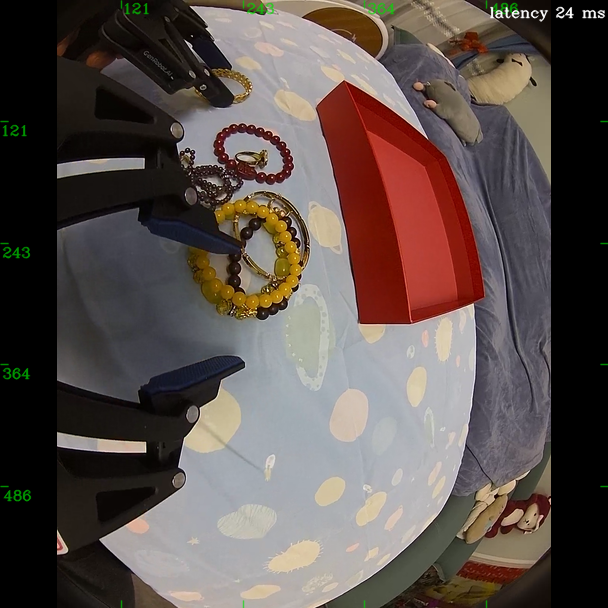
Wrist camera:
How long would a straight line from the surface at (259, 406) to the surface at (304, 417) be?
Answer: 37 millimetres
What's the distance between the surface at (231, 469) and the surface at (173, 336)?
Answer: 94 millimetres
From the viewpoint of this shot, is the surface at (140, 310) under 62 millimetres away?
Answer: No
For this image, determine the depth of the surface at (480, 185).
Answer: 809 millimetres
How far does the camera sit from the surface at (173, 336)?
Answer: 117 millimetres
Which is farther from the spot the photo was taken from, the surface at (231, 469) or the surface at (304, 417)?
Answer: The surface at (304, 417)
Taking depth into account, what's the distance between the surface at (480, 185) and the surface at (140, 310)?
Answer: 1400 millimetres
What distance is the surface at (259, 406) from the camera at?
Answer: 138 millimetres
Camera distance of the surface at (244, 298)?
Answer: 125 millimetres
